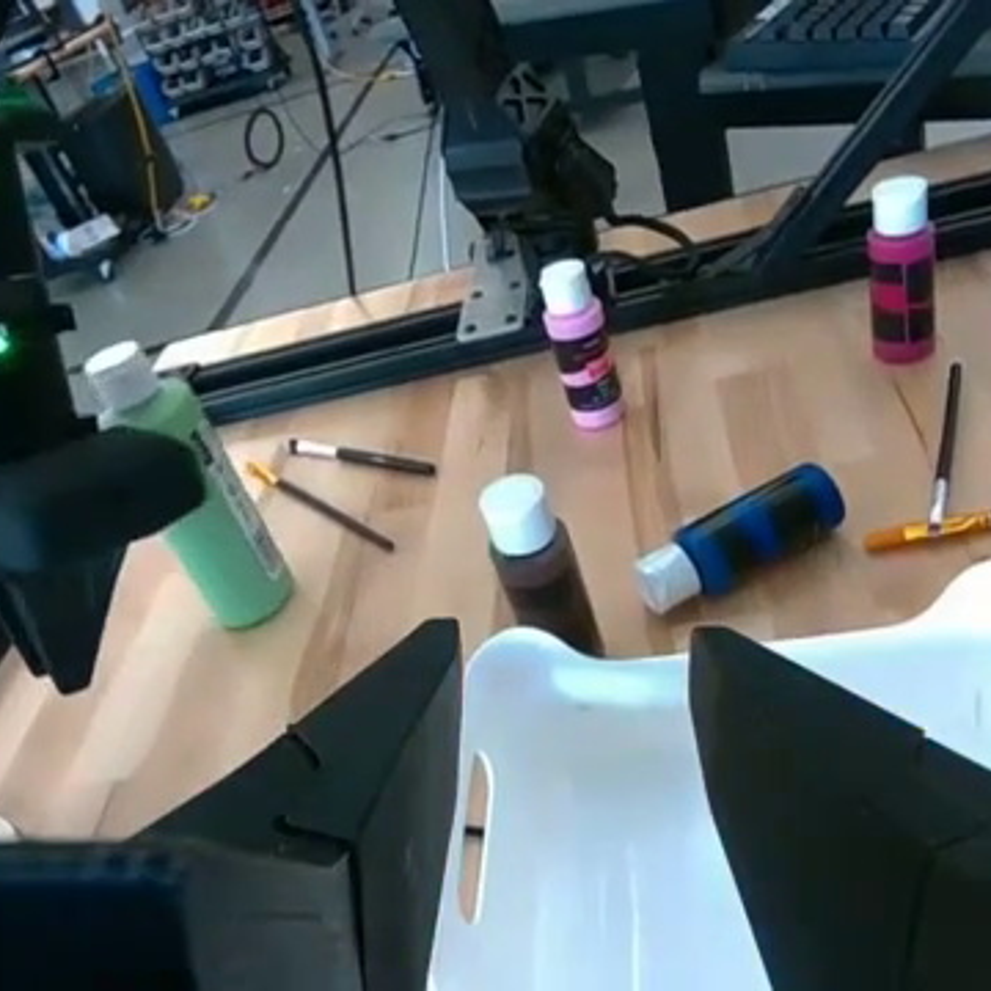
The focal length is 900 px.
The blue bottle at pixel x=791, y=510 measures 3 centimeters across.
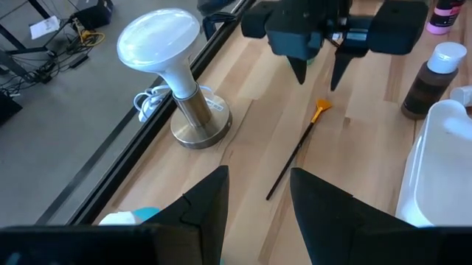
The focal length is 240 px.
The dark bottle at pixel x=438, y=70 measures 3 centimeters across.
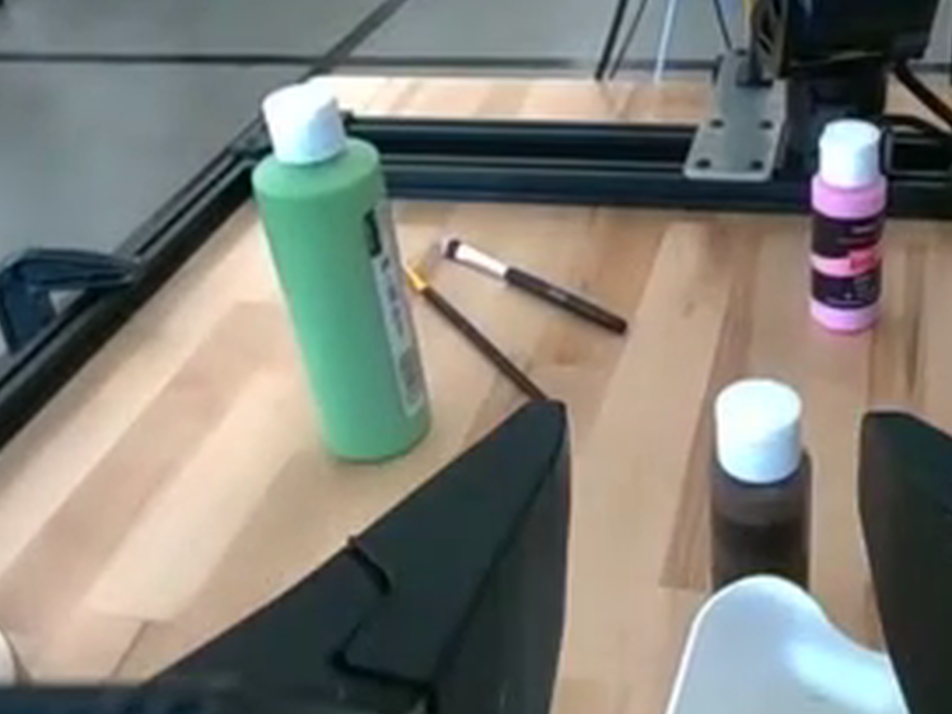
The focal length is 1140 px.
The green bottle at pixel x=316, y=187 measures 5 centimeters across.
